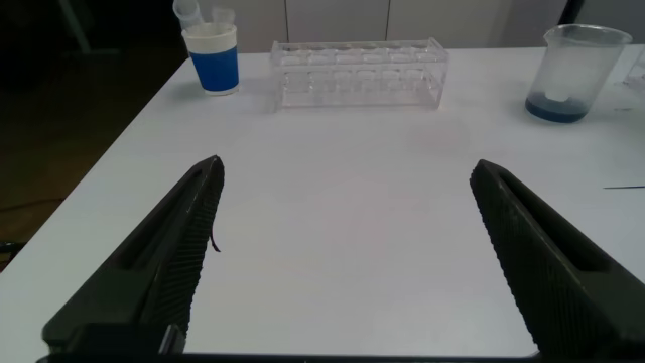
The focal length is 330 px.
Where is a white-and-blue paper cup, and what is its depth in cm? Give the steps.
Location: (212, 48)
Opposite edges: (209, 23), (212, 93)
Size in pixels = sqrt((212 - 209)^2 + (93 - 23)^2) = 70 px
Actual size: about 10.0 cm
Distance from the camera = focal length * actual size / size in pixels = 330 * 10.0 / 70 = 47.1 cm
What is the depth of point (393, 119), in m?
0.44
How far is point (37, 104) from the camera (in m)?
2.21
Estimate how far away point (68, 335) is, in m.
0.06
